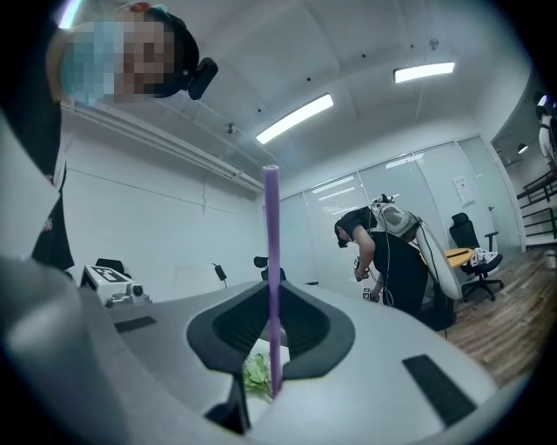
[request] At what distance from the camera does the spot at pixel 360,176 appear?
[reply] 2.07m.
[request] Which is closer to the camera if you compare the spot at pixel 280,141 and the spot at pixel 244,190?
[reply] The spot at pixel 280,141.
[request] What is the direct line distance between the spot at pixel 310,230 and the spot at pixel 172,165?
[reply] 2.81m.
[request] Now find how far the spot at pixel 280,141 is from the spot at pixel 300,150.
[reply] 0.52m.
